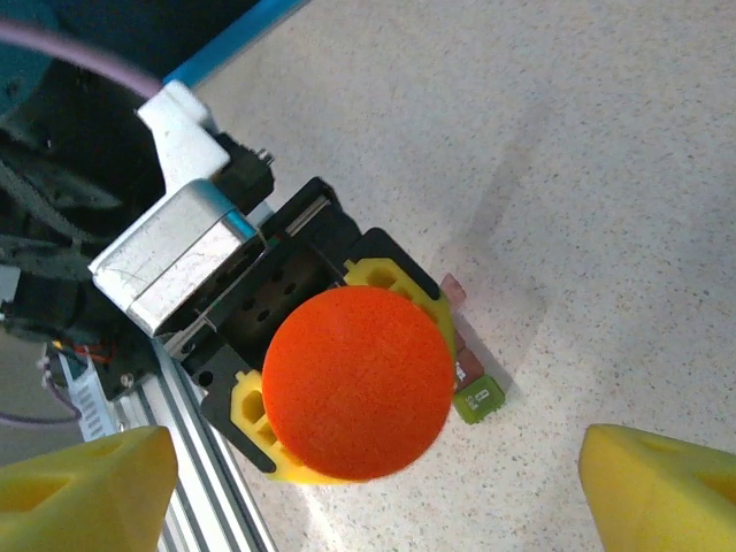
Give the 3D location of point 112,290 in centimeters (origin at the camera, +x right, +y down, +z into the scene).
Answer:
(-6.9, 0.3, 12.0)

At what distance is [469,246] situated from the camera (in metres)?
0.457

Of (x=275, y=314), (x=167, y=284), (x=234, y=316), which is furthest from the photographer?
(x=275, y=314)

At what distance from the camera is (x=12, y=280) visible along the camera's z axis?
409 millimetres

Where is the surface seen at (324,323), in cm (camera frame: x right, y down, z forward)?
(-1.2, 1.1, 11.8)

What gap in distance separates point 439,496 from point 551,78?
44.4 cm

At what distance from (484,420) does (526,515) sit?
3.21 inches

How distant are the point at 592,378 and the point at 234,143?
1.206 ft

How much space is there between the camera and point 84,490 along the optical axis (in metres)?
0.066

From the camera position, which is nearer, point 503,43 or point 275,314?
point 275,314

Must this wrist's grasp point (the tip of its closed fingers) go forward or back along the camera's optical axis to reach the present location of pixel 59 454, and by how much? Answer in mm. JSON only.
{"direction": "back", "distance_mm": 17}

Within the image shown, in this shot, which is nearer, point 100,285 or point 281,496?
point 100,285

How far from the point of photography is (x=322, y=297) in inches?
4.77

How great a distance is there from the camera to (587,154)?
452mm

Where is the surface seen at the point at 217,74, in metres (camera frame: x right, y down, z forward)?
(-0.217, -0.295, 0.638)

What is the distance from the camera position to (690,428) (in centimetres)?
35.8

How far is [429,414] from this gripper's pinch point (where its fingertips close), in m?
0.024

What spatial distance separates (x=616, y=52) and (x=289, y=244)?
1.567ft

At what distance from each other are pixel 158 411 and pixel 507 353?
1.243 feet

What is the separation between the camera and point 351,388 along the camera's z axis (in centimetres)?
11.4

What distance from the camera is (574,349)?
0.401 metres

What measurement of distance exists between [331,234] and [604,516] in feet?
0.434

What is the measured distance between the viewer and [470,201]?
47.2 centimetres

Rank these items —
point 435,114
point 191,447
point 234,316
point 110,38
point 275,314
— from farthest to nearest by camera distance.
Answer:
point 110,38 → point 435,114 → point 191,447 → point 275,314 → point 234,316

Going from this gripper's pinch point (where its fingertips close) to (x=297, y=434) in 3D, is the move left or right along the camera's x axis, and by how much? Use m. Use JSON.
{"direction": "left", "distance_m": 0.019}

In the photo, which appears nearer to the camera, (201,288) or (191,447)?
(201,288)

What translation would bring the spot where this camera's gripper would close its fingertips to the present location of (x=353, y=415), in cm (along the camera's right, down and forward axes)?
(-0.5, -0.1, 1.9)
